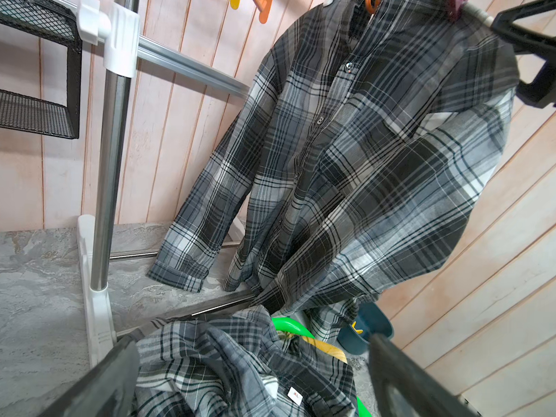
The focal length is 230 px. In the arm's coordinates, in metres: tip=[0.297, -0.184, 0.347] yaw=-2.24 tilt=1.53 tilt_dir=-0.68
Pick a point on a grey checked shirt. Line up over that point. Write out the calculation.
Grey checked shirt: at (360, 146)
Spot straight below the gripper: below the image
Gap right in the image ≈ 0.144 m
Gap up in the image ≈ 0.287 m
Image right, in the arm's axes = (cos(yaw), sin(yaw)) = (cos(-2.24), sin(-2.24)) = (-0.620, -0.784)
Image up, in the arm's axes = (-sin(yaw), cos(yaw)) = (0.784, -0.620)
Move = gap right × image right + gap up × image up = 0.144 × (-0.620, -0.784) + 0.287 × (0.784, -0.620) = (0.136, -0.291) m
New position = tip + move = (0.297, -0.184) + (0.136, -0.291) = (0.433, -0.475) m
Length of the move = √(0.136² + (-0.291)²) = 0.321 m
Lined up before moving (within 0.02 m)? 0.321 ≥ 0.02, so no
